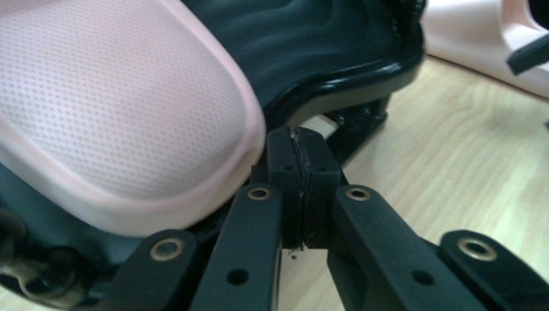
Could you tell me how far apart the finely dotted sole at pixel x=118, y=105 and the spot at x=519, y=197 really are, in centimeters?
30.1
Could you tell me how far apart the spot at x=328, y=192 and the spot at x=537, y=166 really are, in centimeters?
27.7
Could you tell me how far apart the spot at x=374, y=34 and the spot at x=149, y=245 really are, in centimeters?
19.9
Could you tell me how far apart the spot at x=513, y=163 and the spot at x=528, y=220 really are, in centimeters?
5.8
